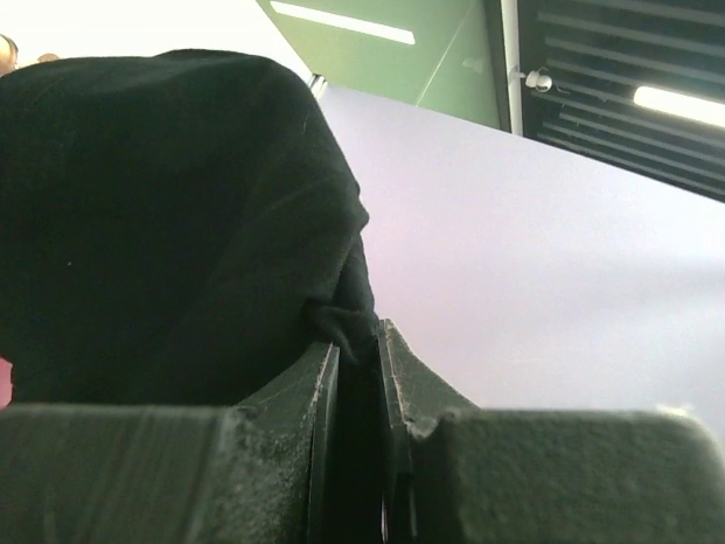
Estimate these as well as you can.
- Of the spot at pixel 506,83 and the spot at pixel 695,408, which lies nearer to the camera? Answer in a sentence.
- For the spot at pixel 506,83 versus the spot at pixel 695,408, closer to the camera is the spot at pixel 695,408.
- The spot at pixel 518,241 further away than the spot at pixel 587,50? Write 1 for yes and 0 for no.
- 0
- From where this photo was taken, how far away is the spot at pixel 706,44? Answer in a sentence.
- Along the camera's viewing axis, the spot at pixel 706,44 is 1689 mm out.
